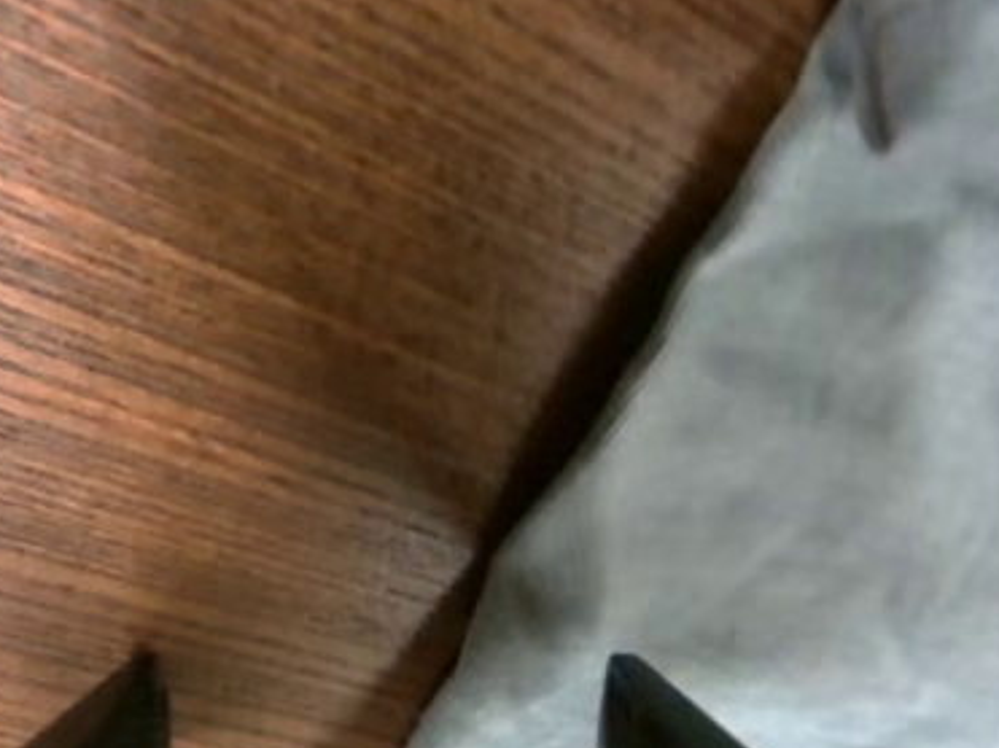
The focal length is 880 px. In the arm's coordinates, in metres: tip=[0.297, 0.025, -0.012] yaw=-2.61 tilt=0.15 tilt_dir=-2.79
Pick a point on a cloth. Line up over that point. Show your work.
Cloth: at (895, 517)
Spot straight below the gripper: (377, 660)
Error right in the image: about 0.061 m
Error up in the image: about 0.014 m
Image right, in the arm's axes = (cos(yaw), sin(yaw)) = (cos(-2.61), sin(-2.61)) = (-0.862, -0.507)
Image up, in the arm's axes = (-sin(yaw), cos(yaw)) = (0.507, -0.862)
Move = error right * image right + error up * image up = 0.061 * (-0.862, -0.507) + 0.014 * (0.507, -0.862) = (-0.045, -0.043) m
New position = tip + move = (0.297, 0.025) + (-0.045, -0.043) = (0.252, -0.018) m
Distance to move = sqrt((-0.045)^2 + (-0.043)^2) = 0.062 m
Lined up before the move (within 0.02 m)? 0.062 >= 0.02, so no
